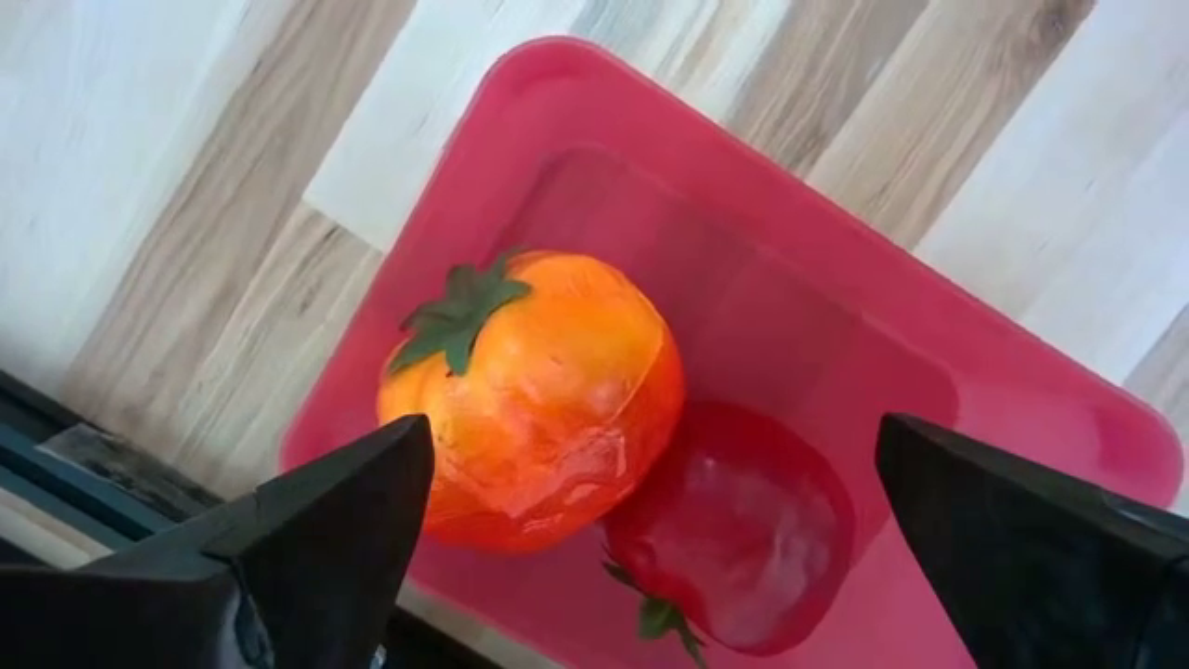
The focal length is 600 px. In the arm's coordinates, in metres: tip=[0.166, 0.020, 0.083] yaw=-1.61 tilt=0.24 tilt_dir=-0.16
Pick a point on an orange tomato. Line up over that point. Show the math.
Orange tomato: at (554, 411)
Going straight down, the gripper lands at: (644, 417)
Gap right in the image ≈ -0.019 m
Gap up in the image ≈ 0.003 m
Image right, in the arm's axes = (cos(yaw), sin(yaw)) = (cos(-1.61), sin(-1.61)) = (-0.039, -0.999)
Image up, in the arm's axes = (-sin(yaw), cos(yaw)) = (0.999, -0.039)
Move = gap right * image right + gap up * image up = -0.019 * (-0.039, -0.999) + 0.003 * (0.999, -0.039) = (0.004, 0.019) m
New position = tip + move = (0.166, 0.020) + (0.004, 0.019) = (0.170, 0.039) m
Length of the move = sqrt(0.004^2 + 0.019^2) = 0.019 m
Lined up to begin with (within 0.02 m)? 0.019 < 0.02, so yes
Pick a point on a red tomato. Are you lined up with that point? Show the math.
Red tomato: at (732, 526)
Going straight down, the gripper lands at: (644, 417)
Gap right in the image ≈ 0.024 m
Gap up in the image ≈ -0.032 m
Image right, in the arm's axes = (cos(yaw), sin(yaw)) = (cos(-1.61), sin(-1.61)) = (-0.039, -0.999)
Image up, in the arm's axes = (-sin(yaw), cos(yaw)) = (0.999, -0.039)
Move = gap right * image right + gap up * image up = 0.024 * (-0.039, -0.999) + (-0.032) * (0.999, -0.039) = (-0.033, -0.023) m
New position = tip + move = (0.166, 0.020) + (-0.033, -0.023) = (0.133, -0.003) m
Length of the move = sqrt((-0.033)^2 + (-0.023)^2) = 0.040 m
Lined up (within 0.02 m)? 0.040 >= 0.02, so no
